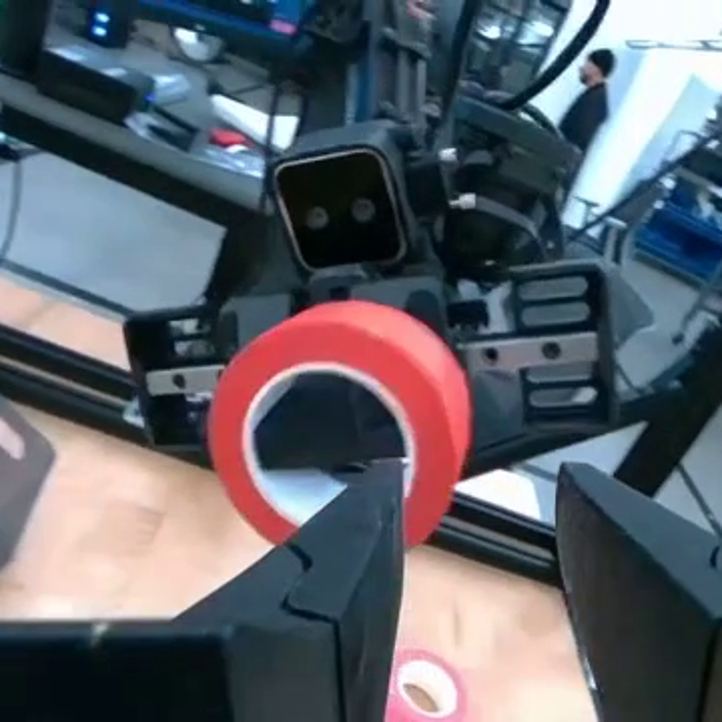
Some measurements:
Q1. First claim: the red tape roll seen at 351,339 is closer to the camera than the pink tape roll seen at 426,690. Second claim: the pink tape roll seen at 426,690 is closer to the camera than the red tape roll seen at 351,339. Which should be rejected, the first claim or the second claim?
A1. The second claim.

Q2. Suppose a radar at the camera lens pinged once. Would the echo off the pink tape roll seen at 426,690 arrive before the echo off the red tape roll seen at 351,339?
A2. No.

